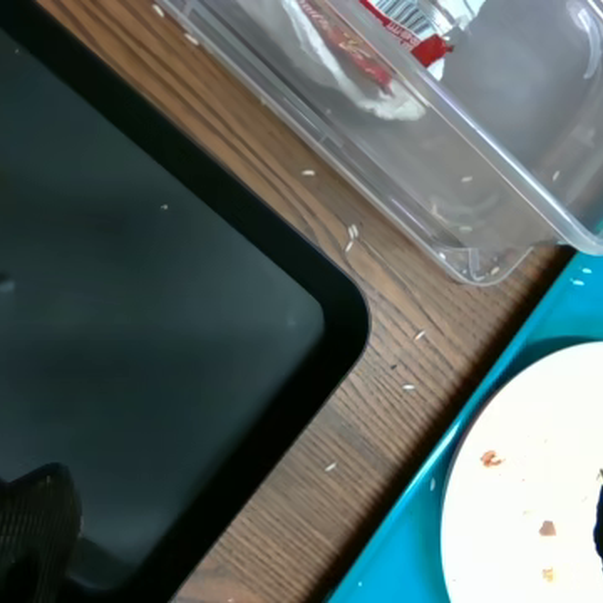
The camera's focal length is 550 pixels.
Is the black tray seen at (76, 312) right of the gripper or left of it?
In this image, the black tray seen at (76, 312) sits on the gripper's left.
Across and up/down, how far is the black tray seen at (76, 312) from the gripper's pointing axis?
The in-plane displacement from the gripper axis to the black tray seen at (76, 312) amounts to 116 millimetres left and 36 millimetres down.
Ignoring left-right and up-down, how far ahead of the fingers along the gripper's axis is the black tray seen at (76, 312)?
Only counting the approach direction, the black tray seen at (76, 312) is forward of the fingertip plane by 141 millimetres.
